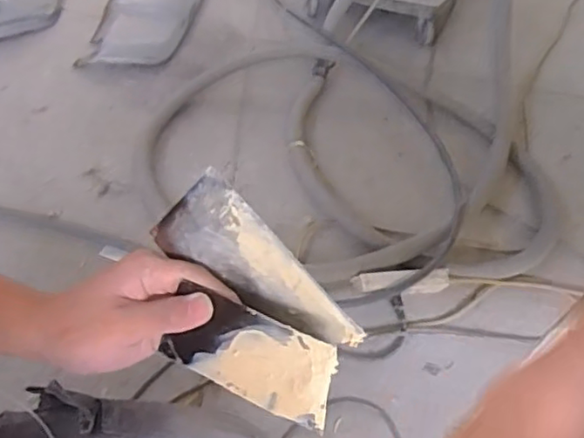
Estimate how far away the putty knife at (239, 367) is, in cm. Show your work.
Edges: (163, 338), (326, 413)
Real span across the line of sight ~ 11.5 cm
Span in pixels = sqrt((326 - 163)**2 + (413 - 338)**2) = 179 px
Focal length ~ 610 px
Distance from the camera = focal length * real span / span in pixels = 610 * 11.5 / 179 = 39.2 cm
